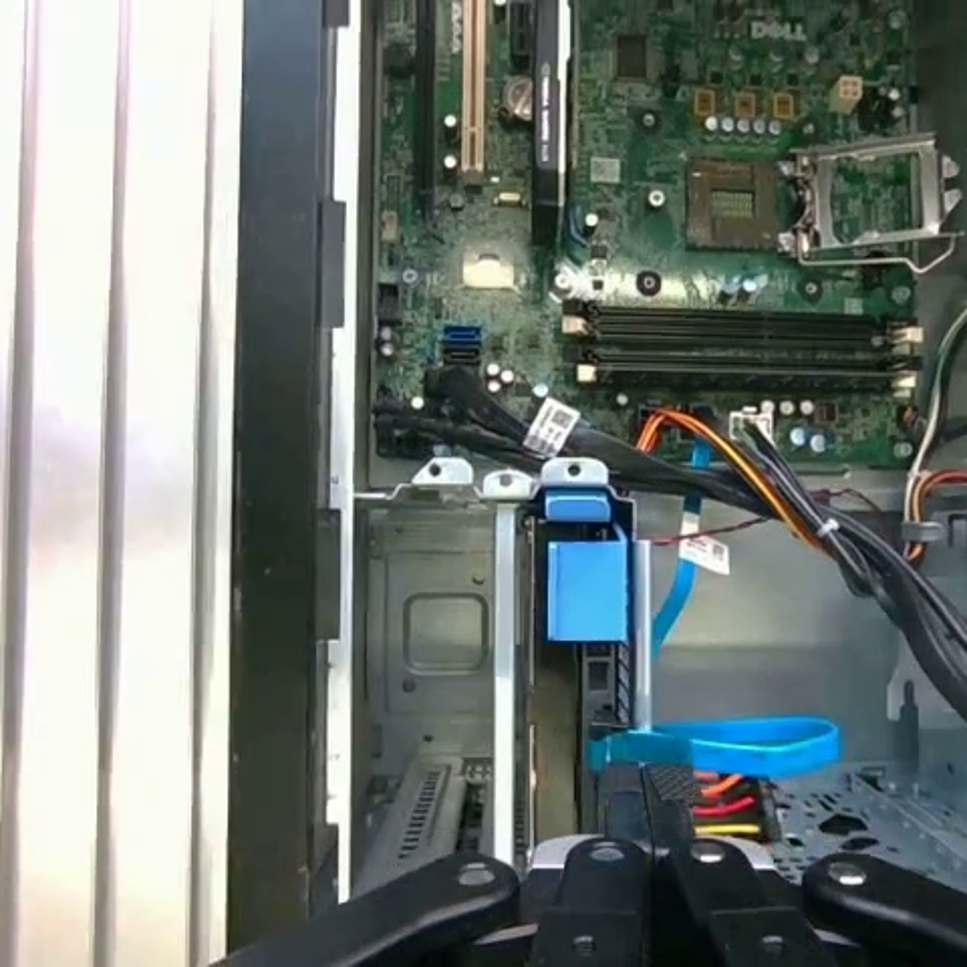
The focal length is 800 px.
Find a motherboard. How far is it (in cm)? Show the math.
Location: (647, 202)
Edges: (375, 229), (914, 235)
Span in the image = √((914 - 375)² + (235 - 229)²) = 539 px
True span ≈ 23.6 cm
Depth = focal length · true span / span in the image = 800 · 23.6 / 539 = 35.0 cm
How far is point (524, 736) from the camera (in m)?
0.212
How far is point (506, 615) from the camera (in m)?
0.210
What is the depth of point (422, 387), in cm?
34.2
